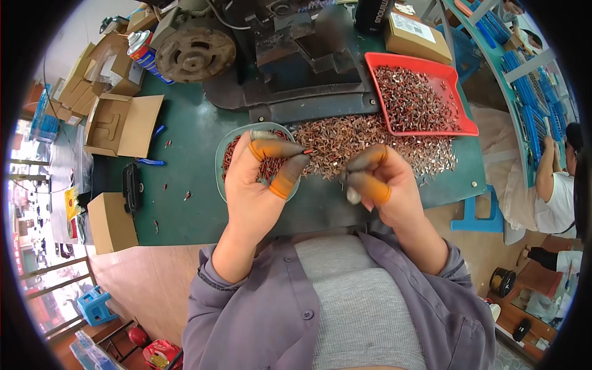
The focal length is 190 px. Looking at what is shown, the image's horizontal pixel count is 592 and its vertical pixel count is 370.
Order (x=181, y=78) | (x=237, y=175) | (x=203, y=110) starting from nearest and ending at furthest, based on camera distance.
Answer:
(x=237, y=175)
(x=181, y=78)
(x=203, y=110)

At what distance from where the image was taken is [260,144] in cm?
17.1

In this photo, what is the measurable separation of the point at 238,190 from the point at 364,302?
0.556 ft

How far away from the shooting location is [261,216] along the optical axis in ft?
0.620

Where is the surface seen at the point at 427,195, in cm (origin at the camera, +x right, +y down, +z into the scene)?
(23.6, -0.1, 29.6)

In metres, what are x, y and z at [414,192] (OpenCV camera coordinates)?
(0.134, -0.004, 0.194)

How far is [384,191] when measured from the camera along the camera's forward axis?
0.593ft

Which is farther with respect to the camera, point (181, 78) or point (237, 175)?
point (181, 78)

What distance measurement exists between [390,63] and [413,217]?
304 millimetres

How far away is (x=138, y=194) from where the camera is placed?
31.7 cm

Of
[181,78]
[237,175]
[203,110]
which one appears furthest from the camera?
[203,110]

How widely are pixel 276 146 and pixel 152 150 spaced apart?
341mm

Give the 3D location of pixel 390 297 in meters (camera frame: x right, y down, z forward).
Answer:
(0.094, 0.105, 0.160)

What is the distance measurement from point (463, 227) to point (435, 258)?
3.813 ft

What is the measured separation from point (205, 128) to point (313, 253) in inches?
11.57

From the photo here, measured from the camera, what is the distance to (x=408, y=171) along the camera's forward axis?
0.635ft

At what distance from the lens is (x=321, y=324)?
0.156 m

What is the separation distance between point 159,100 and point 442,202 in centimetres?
62.6

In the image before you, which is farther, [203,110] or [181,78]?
[203,110]

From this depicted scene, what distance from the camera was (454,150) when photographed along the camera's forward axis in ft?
0.943

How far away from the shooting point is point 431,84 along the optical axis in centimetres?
28.2

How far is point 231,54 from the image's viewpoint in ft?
0.707
